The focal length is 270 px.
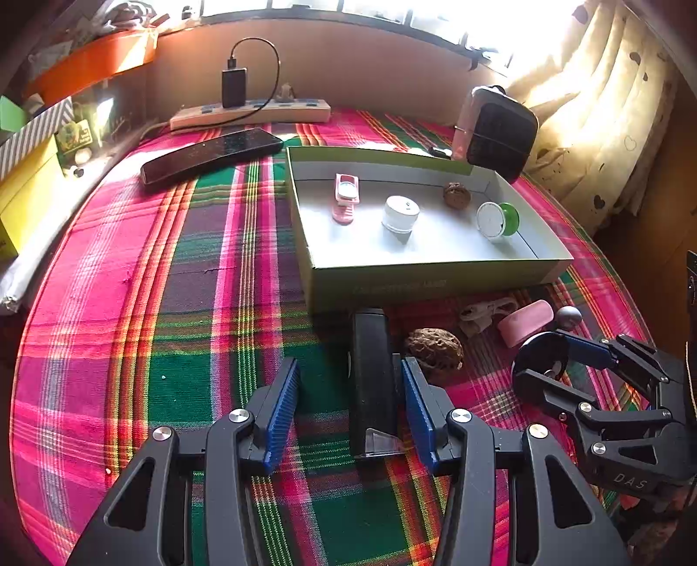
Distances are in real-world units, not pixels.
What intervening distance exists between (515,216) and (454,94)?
1.505 ft

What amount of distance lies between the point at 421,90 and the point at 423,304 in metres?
0.544

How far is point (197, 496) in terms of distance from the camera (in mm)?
80

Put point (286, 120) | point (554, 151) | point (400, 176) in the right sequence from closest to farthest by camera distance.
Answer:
1. point (400, 176)
2. point (286, 120)
3. point (554, 151)

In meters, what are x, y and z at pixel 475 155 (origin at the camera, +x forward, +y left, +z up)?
(0.294, -0.170, 0.188)

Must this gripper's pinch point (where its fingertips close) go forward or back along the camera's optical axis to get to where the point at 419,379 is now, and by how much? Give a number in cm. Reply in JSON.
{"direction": "back", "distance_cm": 3.2}

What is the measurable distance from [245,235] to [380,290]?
4.09 inches

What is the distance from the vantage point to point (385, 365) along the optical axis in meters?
0.110

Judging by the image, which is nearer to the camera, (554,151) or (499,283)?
(499,283)

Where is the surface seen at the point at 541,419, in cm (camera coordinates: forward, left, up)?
(12.7, -12.4, -7.9)

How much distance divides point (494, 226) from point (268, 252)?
195 millimetres

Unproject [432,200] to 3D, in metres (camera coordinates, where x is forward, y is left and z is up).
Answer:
(0.247, -0.084, 0.096)

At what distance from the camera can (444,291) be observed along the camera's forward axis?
0.530ft

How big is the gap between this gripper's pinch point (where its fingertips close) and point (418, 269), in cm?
6.1

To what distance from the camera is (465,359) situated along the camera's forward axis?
0.147 m

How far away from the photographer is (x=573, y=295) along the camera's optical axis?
0.211m

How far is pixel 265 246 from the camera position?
173 millimetres

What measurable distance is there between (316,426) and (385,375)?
4.0 centimetres

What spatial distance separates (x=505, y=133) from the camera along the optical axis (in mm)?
262

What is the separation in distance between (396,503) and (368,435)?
0.043m

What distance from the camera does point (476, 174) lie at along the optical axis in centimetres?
26.2

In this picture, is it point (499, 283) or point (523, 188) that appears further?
point (523, 188)

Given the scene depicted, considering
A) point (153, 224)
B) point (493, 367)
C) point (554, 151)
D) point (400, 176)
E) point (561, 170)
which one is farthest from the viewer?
point (561, 170)

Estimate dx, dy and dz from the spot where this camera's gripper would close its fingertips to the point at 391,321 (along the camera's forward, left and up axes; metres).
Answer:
(0.023, -0.025, 0.020)

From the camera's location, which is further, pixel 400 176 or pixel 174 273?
pixel 400 176

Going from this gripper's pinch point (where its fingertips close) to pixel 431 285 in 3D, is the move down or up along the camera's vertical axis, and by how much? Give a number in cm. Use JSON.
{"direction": "up", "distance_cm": 4.1}

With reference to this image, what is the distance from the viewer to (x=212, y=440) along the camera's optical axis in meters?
0.064
